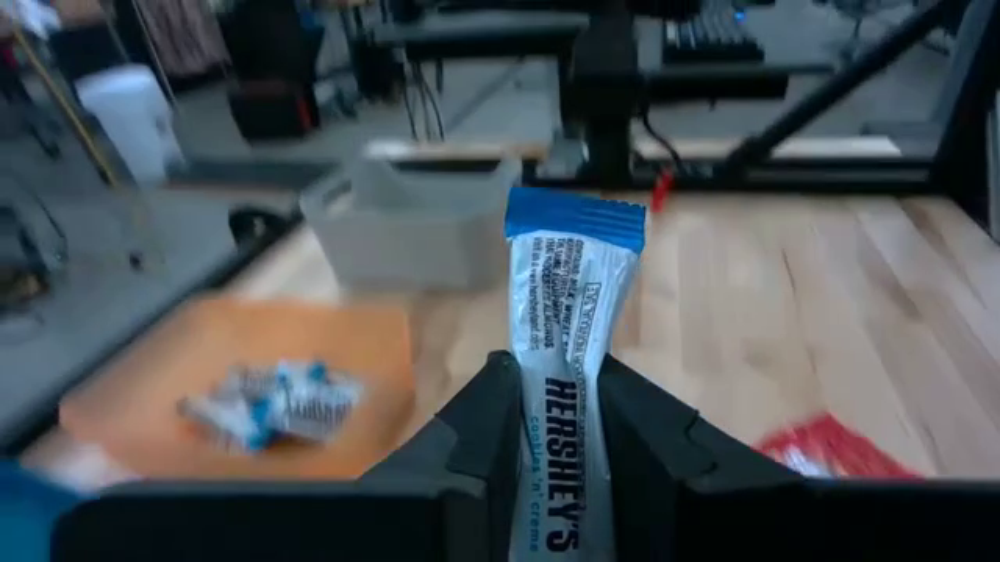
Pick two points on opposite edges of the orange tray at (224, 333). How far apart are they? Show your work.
Real span ≈ 20.2 cm
Edge pixels: (82, 388), (413, 388)
Span in pixels = 413 - 82 = 331 px
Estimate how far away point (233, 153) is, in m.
3.700
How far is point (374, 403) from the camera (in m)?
0.299
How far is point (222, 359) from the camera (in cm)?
39.2
